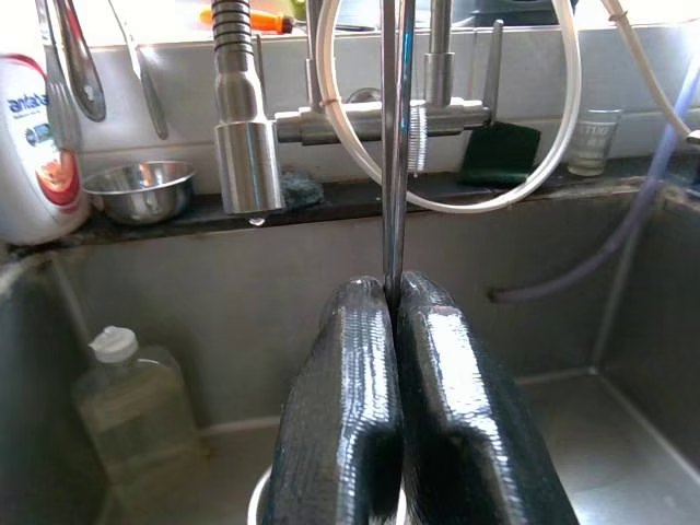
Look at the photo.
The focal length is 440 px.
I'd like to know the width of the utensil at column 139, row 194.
69mm

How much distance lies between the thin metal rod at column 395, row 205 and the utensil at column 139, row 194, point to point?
303mm

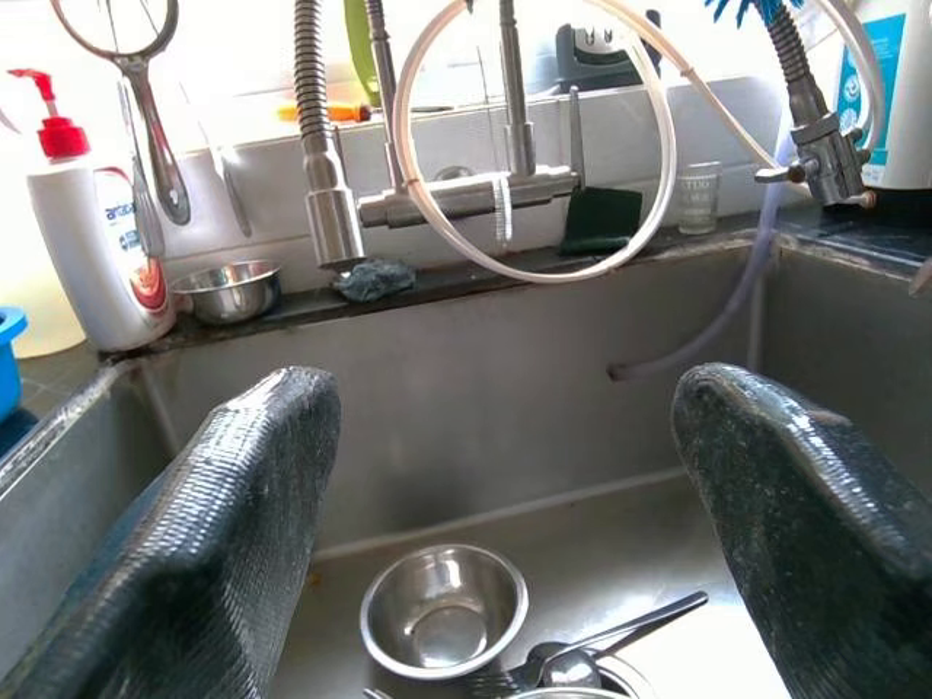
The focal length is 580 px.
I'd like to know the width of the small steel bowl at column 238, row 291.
68mm

